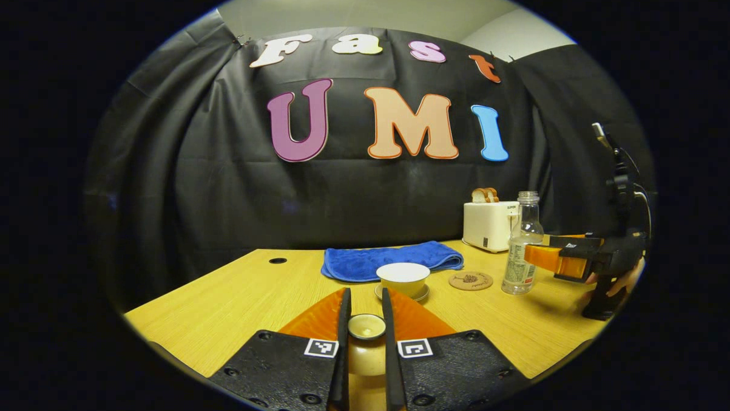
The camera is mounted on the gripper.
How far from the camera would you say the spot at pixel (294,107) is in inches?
22.6 inches
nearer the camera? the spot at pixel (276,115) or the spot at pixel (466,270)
the spot at pixel (466,270)
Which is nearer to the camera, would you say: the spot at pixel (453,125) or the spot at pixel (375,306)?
the spot at pixel (375,306)
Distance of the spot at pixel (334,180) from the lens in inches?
24.1 inches
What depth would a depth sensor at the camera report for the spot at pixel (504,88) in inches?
25.8 inches
